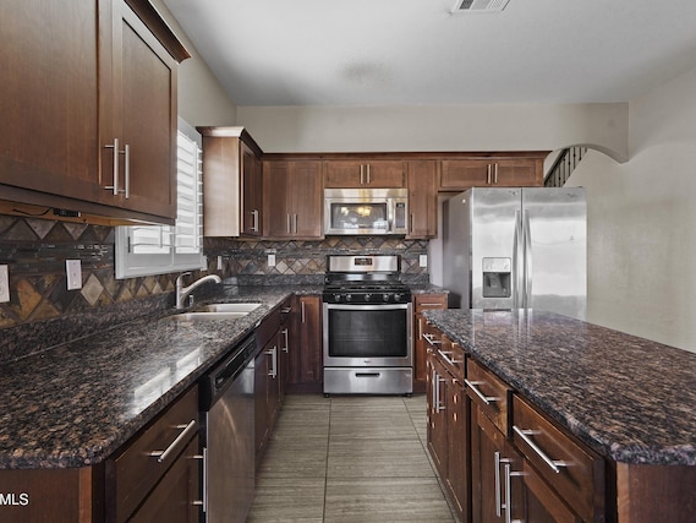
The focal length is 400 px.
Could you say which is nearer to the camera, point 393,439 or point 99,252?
point 99,252

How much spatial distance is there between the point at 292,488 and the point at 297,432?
657 millimetres

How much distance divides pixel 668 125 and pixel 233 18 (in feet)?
12.6

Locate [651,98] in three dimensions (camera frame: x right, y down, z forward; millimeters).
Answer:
(2889, -1553, 3888)

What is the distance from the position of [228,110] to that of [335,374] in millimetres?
2667

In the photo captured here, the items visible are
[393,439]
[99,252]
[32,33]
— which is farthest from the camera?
[393,439]

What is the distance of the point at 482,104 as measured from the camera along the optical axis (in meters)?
4.11

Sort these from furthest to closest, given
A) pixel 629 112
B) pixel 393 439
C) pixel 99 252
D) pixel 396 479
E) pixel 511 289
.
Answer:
pixel 629 112 → pixel 511 289 → pixel 393 439 → pixel 396 479 → pixel 99 252

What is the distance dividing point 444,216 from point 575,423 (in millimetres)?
3375

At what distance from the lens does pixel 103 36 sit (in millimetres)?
1209

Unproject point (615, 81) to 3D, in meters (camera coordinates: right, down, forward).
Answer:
(2.41, -1.62, 3.66)

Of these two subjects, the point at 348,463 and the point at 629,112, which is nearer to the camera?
the point at 348,463

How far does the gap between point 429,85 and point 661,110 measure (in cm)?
217

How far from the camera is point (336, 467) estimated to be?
7.86 ft

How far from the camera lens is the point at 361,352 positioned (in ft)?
11.7

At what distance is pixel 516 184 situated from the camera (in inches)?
154

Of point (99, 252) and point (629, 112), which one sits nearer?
point (99, 252)

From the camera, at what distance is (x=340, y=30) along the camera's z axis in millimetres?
2709

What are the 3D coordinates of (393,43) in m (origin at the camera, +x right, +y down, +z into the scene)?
(0.32, -1.58, 2.89)

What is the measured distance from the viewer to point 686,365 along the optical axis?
48.9 inches

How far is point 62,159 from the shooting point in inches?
40.3

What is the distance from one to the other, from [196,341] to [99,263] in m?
0.64

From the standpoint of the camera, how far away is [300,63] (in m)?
3.16
